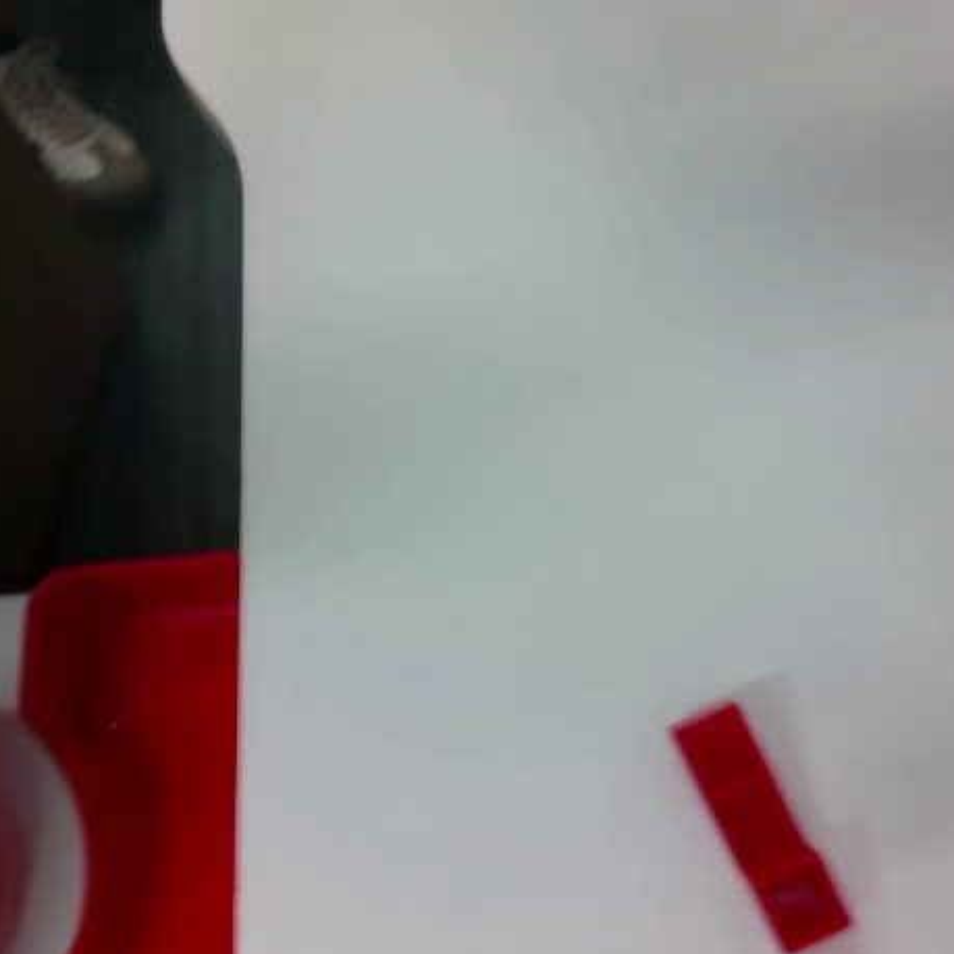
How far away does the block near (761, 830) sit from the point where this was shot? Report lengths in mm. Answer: 265 millimetres
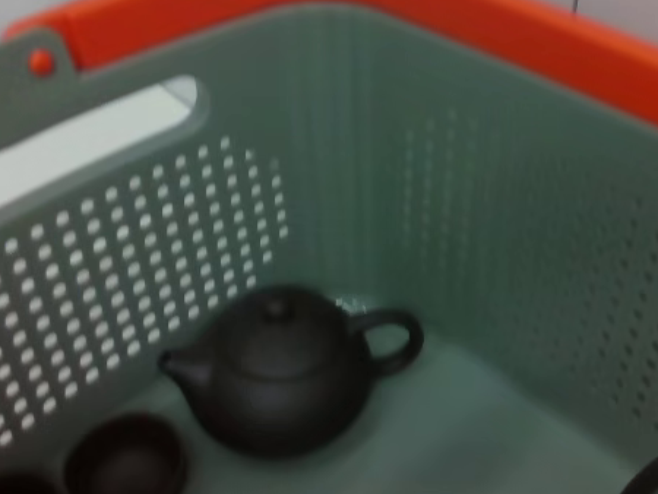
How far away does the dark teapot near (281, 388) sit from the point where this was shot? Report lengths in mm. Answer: 365 millimetres
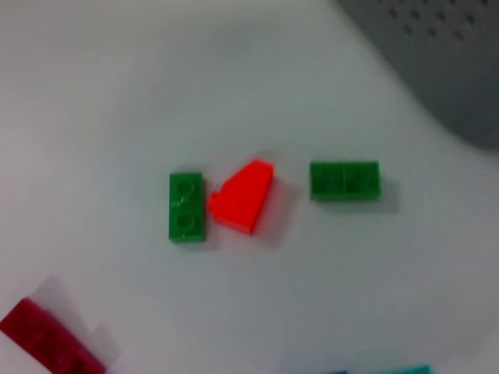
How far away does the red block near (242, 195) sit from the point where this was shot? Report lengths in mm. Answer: 217 millimetres
